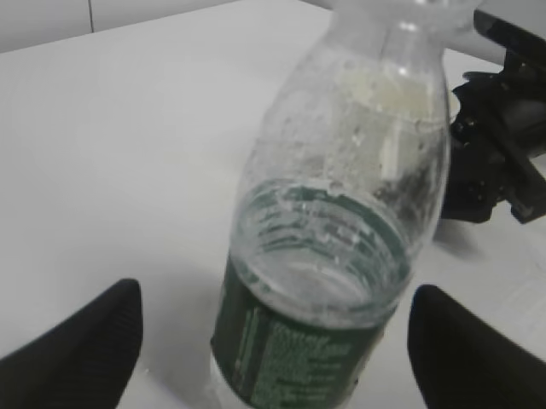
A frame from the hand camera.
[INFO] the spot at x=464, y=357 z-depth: 9.1 centimeters.
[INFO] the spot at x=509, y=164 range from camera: 26.2 centimeters.
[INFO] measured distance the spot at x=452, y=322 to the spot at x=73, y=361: 8.1 centimeters.
